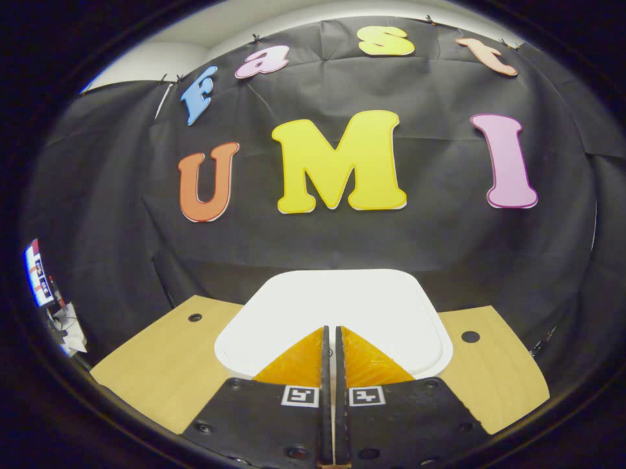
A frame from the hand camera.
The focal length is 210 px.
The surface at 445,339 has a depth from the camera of 124 millimetres.
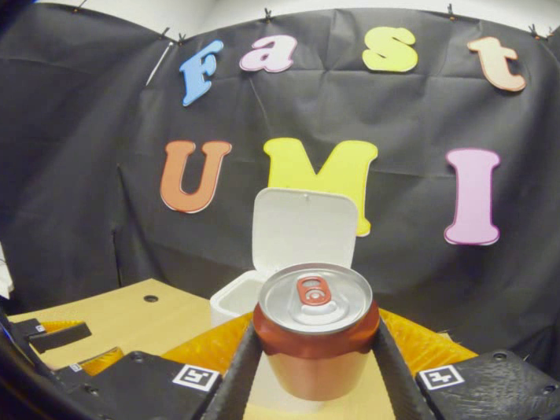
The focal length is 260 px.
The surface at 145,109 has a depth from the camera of 990 millimetres.
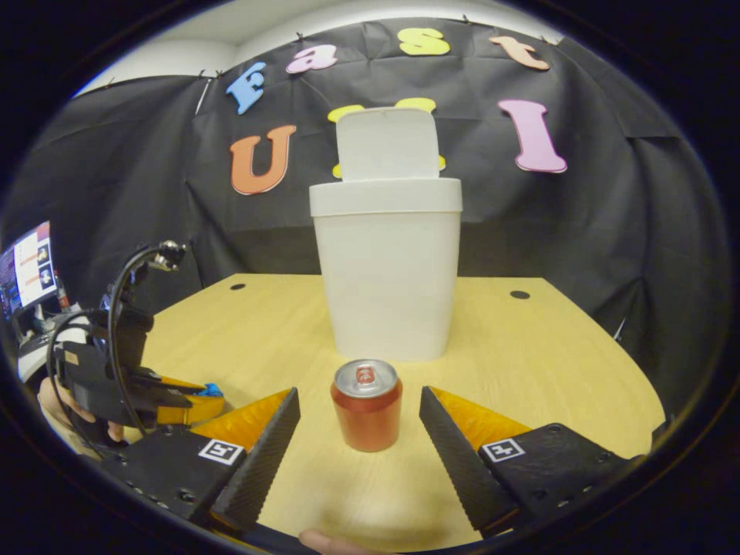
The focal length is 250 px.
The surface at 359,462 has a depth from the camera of 190 millimetres.
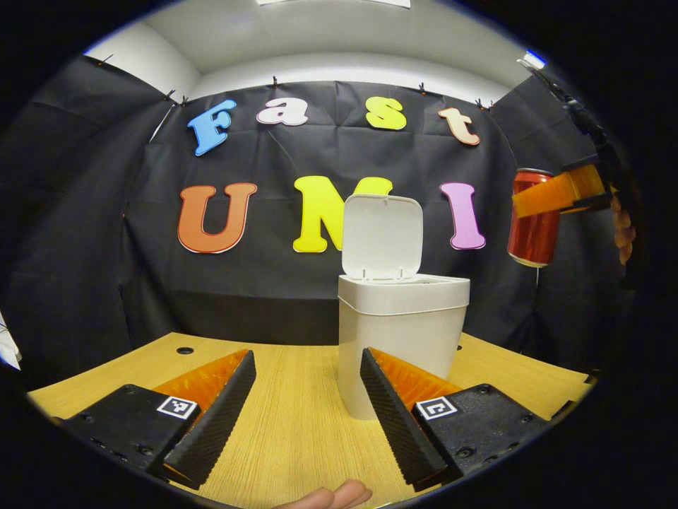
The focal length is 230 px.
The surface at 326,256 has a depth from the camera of 748 millimetres.
